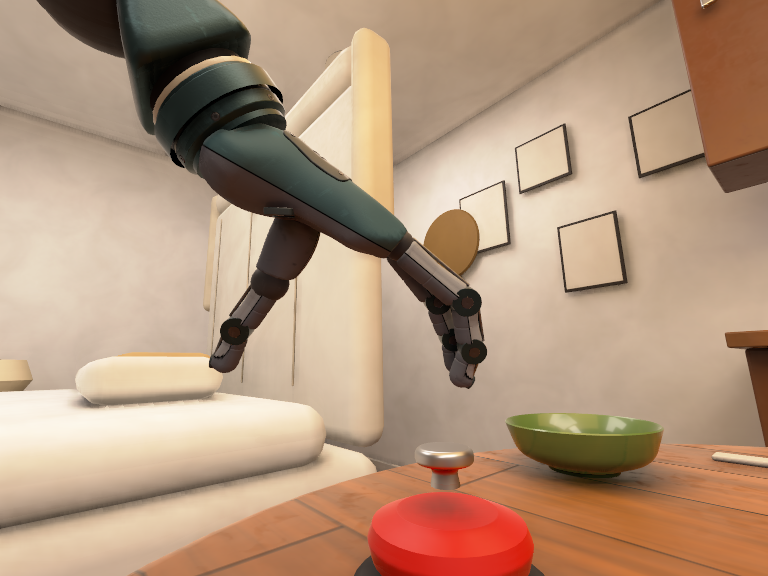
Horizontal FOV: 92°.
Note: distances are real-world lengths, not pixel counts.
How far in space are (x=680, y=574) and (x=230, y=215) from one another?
2489mm

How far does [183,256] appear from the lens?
3.188 metres

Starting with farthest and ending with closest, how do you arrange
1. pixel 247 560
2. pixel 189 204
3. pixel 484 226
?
1. pixel 189 204
2. pixel 484 226
3. pixel 247 560

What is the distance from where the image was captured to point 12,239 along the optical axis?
2513mm

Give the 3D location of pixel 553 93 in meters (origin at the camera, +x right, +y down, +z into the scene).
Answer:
(1.061, -1.217, 2.318)

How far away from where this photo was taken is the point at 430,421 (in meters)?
2.761

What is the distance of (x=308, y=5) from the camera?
191.3cm

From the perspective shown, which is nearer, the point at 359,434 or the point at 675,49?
the point at 359,434

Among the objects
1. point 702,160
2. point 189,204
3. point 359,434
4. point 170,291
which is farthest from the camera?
point 189,204

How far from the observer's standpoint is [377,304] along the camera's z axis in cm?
122.7

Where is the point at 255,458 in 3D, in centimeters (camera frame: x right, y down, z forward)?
(-28.2, 37.4, 81.2)

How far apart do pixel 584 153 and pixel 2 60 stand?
11.435 feet

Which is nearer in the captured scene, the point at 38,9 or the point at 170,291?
the point at 38,9

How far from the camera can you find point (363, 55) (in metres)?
1.317

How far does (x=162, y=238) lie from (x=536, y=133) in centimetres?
298.5

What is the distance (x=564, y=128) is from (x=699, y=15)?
1.003 m

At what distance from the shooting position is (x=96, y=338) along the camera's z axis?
8.903ft

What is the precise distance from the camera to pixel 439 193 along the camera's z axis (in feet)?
9.748

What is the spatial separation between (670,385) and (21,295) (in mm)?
3861

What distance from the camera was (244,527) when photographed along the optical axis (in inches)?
12.33

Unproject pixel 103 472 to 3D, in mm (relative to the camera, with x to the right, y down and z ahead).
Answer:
(-485, 319, 640)

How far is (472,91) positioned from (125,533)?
2.801 m

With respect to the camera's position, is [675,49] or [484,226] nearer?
[675,49]
